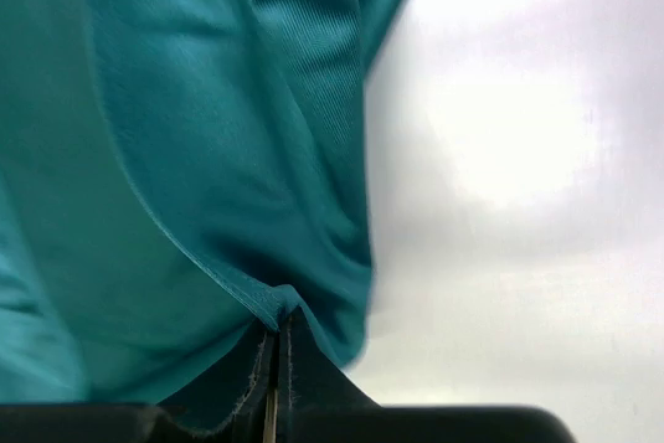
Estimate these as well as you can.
the cloth near (132, 179) depth along approach from the fingertips	4 centimetres.
the cloth near (132, 179) horizontal offset from tool tip	Left 5 centimetres.
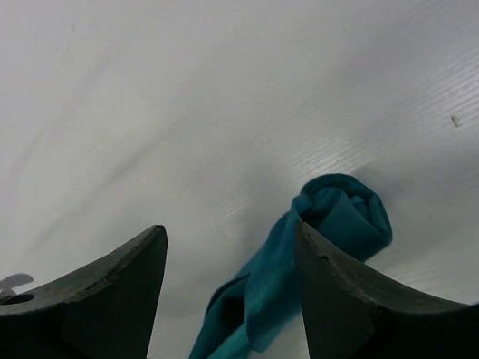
the cloth near (253, 305) horizontal offset from tool tip	Right 1 centimetre.
